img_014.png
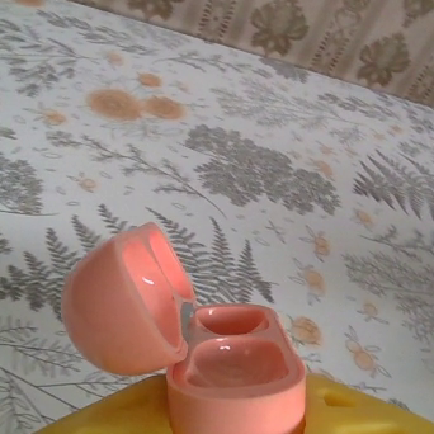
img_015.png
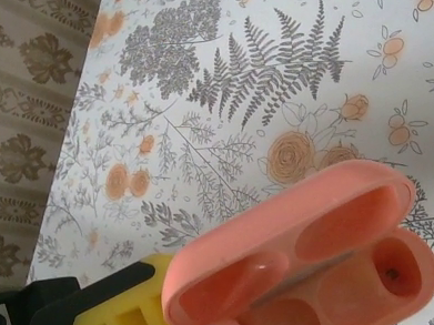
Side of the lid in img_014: left.
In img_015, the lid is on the right.
